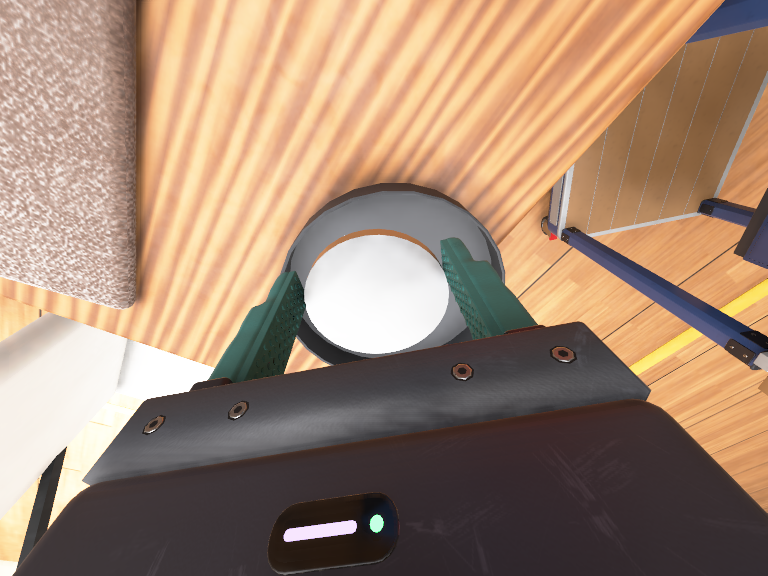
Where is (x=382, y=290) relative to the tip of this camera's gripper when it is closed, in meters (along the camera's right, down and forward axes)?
(0.007, 0.011, -0.002)

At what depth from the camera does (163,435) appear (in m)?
0.061

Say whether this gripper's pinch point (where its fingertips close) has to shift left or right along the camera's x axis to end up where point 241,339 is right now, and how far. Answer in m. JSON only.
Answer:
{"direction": "left", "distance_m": 0.047}

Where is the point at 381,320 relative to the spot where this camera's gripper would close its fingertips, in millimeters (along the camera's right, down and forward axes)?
(6, 28, 9)

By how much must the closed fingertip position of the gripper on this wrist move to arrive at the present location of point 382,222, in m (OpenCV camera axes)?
(0.005, -0.074, 0.201)

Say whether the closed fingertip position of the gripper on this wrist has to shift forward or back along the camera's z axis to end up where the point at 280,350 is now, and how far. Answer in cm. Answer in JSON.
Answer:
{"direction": "back", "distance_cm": 3.7}

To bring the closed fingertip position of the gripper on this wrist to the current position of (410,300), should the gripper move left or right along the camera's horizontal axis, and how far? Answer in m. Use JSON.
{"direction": "right", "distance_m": 0.022}

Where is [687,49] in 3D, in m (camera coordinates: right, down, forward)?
(0.839, -0.660, 0.764)

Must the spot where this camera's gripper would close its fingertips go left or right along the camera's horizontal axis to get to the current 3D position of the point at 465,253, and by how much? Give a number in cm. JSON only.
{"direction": "right", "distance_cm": 4.5}

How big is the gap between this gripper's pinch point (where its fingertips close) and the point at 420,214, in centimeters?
22.1

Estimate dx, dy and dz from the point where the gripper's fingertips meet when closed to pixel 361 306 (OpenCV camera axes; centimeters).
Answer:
(-0.5, 2.0, 0.3)

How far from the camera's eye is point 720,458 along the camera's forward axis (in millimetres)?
2431

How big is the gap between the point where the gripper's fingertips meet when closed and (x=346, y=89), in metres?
0.234

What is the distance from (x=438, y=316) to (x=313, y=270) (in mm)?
75

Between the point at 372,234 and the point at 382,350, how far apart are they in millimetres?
77

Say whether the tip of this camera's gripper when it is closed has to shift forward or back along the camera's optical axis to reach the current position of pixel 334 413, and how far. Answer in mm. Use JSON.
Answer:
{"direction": "back", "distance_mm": 96}

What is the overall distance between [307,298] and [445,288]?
0.248 ft

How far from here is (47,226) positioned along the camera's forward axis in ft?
1.030

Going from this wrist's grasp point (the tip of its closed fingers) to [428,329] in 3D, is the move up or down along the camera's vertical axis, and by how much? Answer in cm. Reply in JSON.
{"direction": "down", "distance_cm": 3.4}

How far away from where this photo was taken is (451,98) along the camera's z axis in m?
0.289
